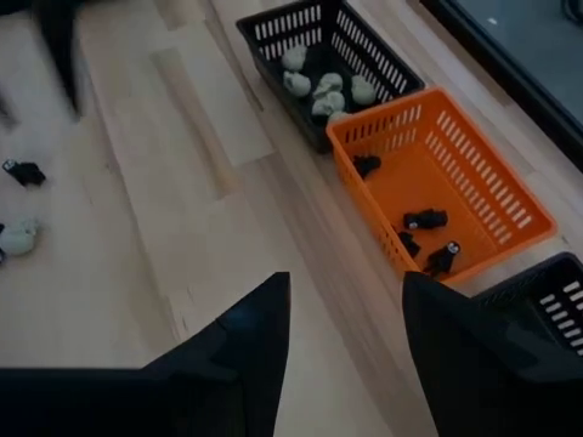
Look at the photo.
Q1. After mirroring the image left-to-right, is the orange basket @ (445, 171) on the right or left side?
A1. left

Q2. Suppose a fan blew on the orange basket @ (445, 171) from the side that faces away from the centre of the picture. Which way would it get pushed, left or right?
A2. left

